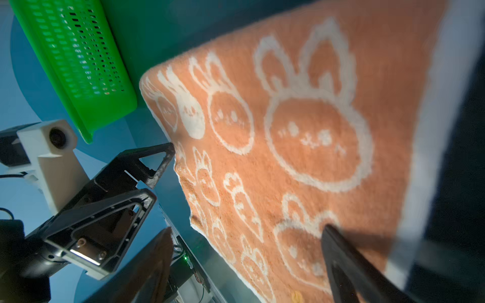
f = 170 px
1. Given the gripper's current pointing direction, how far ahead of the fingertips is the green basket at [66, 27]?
22.4 cm.
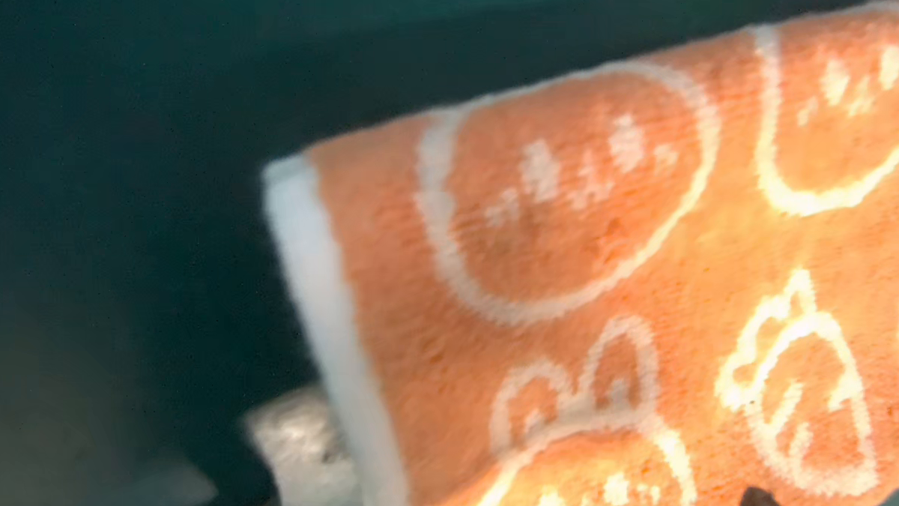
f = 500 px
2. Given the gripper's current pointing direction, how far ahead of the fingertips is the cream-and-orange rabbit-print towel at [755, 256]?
2.3 cm.
